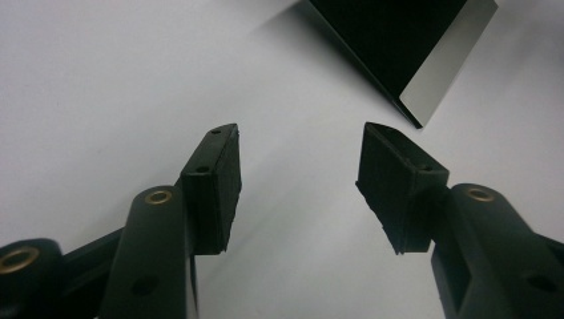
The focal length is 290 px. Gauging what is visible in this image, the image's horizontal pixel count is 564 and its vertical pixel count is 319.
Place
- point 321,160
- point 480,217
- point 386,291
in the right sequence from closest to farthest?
point 480,217, point 386,291, point 321,160

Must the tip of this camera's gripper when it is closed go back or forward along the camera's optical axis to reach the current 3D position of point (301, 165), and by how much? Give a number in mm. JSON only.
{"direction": "forward", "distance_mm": 64}

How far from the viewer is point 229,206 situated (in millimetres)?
90

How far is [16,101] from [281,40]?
159mm

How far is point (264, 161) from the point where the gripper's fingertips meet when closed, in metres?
0.061

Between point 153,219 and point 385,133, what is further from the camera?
point 385,133

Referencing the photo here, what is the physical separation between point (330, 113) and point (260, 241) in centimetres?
9.5

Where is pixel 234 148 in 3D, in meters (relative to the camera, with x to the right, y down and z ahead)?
(-0.017, -0.004, 0.104)

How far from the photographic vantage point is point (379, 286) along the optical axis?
0.153m

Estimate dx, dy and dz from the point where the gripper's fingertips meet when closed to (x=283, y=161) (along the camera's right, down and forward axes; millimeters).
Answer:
(-4, 6, 62)

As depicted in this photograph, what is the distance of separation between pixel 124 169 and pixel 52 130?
0.041m

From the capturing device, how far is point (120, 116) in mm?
158

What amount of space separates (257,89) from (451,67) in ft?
0.552

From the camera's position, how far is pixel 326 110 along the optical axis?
0.192m

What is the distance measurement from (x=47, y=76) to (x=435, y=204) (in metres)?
0.196

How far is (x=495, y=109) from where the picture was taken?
23.2cm

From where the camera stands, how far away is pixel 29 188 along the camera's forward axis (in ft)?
0.437

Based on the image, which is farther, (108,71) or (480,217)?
(108,71)

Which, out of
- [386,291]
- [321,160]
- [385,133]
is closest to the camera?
[385,133]

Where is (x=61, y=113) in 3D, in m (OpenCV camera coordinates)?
(-0.116, -0.024, 0.151)

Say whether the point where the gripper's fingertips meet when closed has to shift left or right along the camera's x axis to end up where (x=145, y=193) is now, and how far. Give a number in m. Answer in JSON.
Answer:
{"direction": "left", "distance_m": 0.041}

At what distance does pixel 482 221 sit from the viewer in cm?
6.3

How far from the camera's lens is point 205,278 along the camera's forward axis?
13.5 cm

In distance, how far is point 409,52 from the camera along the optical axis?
228 millimetres

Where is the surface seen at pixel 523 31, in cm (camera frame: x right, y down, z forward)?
(24.5, -13.0, 29.1)

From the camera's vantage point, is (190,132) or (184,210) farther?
(190,132)

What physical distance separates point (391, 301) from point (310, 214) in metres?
0.062
